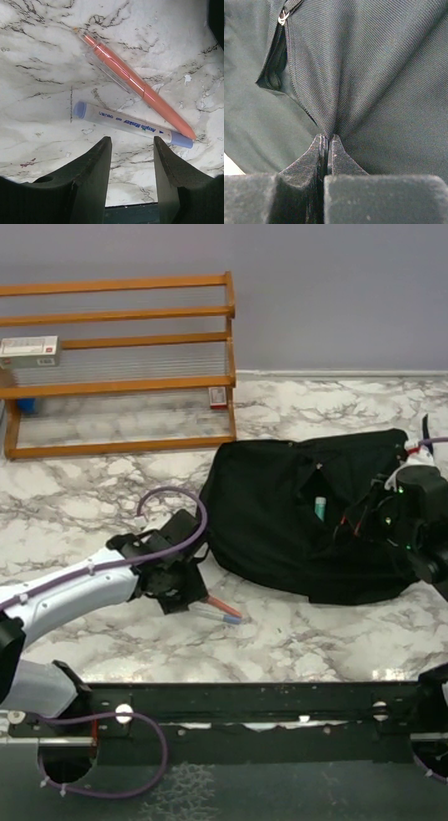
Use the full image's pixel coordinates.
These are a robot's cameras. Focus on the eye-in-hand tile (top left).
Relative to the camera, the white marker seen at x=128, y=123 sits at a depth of seven inches.
